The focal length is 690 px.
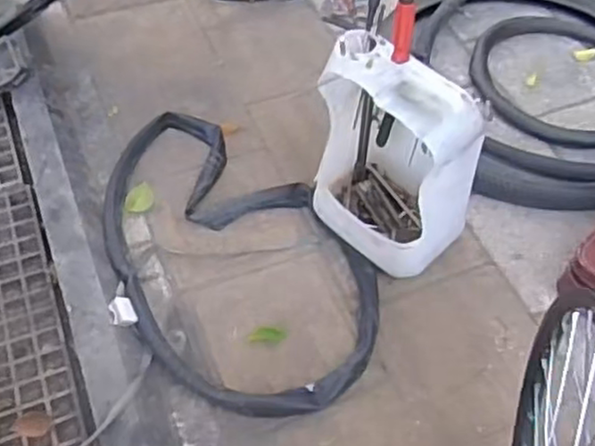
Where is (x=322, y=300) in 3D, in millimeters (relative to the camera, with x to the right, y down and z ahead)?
(39, 121, 1083)

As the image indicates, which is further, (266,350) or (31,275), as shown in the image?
(31,275)

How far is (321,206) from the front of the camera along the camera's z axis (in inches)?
44.09

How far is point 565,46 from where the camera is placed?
4.657 feet

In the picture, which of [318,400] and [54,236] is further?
[54,236]

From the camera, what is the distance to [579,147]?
128.8 centimetres

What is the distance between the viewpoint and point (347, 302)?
1.093m

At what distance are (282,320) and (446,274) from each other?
27.8 cm

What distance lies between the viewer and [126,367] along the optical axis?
98.2 cm

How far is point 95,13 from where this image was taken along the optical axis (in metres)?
1.438

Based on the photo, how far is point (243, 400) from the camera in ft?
3.100

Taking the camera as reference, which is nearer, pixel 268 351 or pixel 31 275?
pixel 268 351

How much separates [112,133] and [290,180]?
34.2cm

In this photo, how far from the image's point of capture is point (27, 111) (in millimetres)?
1221

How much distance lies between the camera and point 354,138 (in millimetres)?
1111

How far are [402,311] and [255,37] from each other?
0.677 m

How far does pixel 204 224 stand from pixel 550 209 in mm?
584

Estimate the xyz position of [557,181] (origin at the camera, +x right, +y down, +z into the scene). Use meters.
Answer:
(0.446, -0.071, 1.180)

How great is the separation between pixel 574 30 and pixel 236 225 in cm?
84.6

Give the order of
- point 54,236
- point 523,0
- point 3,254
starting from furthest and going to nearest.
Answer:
point 523,0 > point 3,254 > point 54,236

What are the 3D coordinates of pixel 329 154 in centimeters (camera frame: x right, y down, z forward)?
(5.1, -10.8, 109.0)

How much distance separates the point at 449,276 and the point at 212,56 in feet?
2.126

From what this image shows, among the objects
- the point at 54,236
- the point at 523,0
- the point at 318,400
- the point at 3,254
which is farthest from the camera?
the point at 523,0
